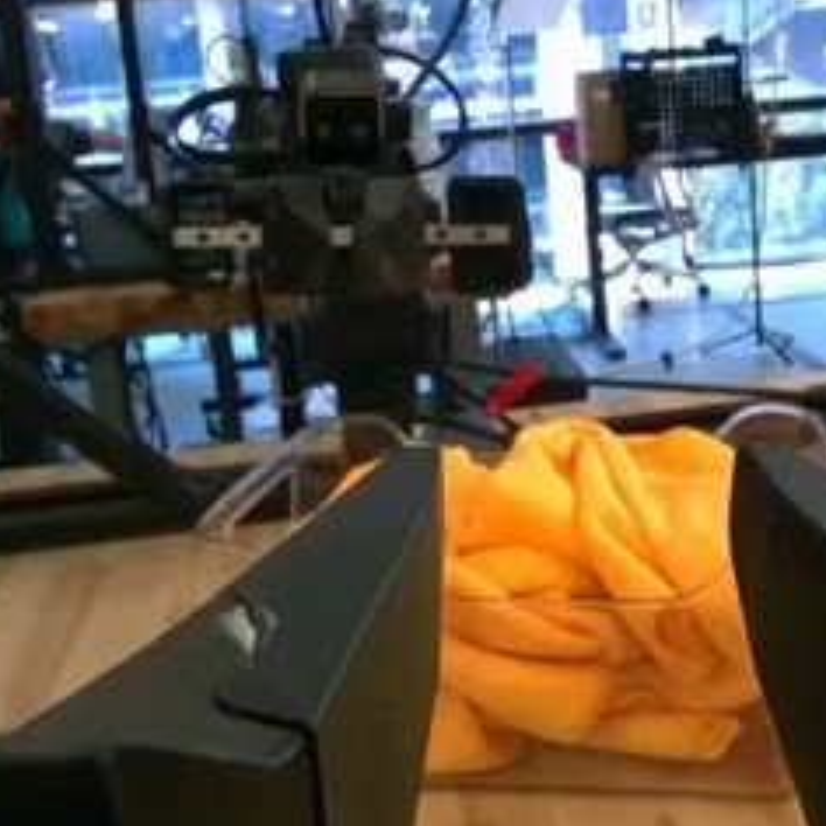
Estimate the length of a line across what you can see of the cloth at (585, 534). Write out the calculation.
Physical span ≈ 13.9 cm
Opposite edges: (580, 420), (595, 745)
Span in the image = √((595 - 580)² + (745 - 420)²) = 325 px
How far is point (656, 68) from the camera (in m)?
4.323
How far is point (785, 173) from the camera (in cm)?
454.9
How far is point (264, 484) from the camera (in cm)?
73.5
